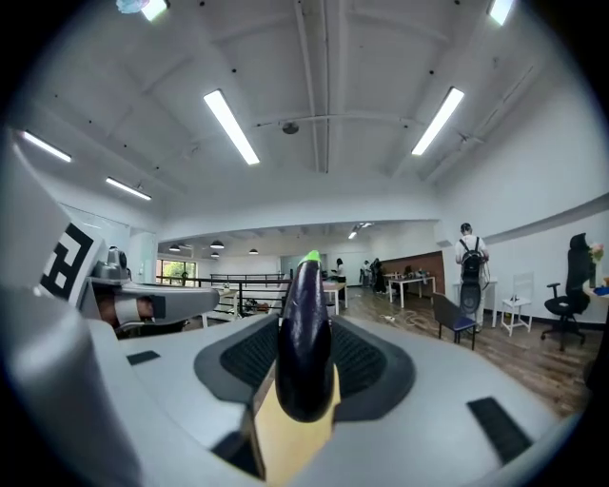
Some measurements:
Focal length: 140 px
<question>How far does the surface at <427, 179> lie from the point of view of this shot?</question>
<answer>It's roughly 2.89 m from the lens.</answer>
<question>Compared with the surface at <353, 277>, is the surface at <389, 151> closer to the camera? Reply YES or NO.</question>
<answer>YES</answer>
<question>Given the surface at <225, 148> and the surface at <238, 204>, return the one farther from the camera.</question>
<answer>It's the surface at <238, 204>.</answer>
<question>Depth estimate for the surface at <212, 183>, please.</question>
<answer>It's roughly 3.61 m from the lens.</answer>
